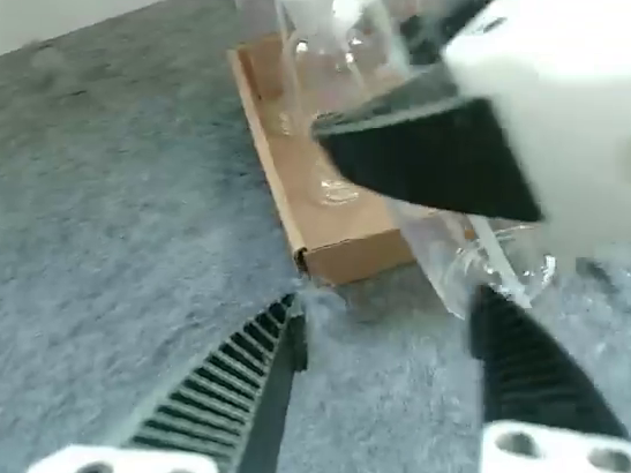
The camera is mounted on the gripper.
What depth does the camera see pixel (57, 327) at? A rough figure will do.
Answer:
26 cm.
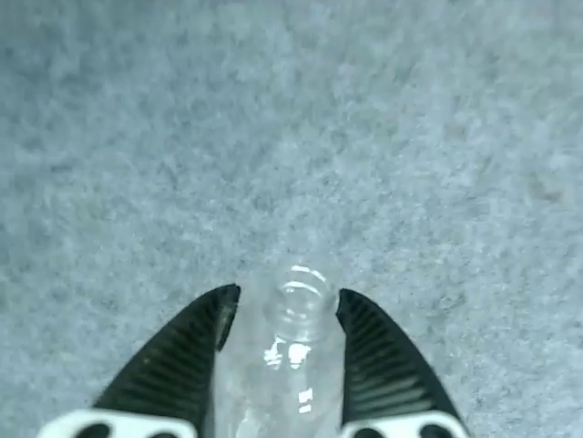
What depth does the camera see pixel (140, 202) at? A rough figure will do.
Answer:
17 cm.
